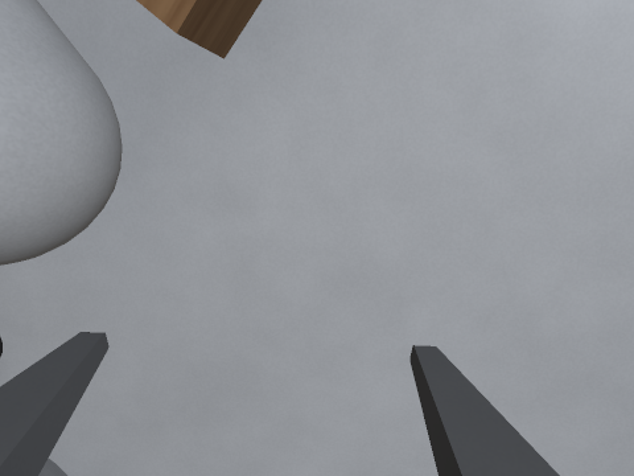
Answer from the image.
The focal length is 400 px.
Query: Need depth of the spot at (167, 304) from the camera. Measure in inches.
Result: 5 inches.
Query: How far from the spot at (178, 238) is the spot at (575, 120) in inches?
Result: It's about 5 inches.
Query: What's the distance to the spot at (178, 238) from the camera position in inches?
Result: Looks like 5 inches.
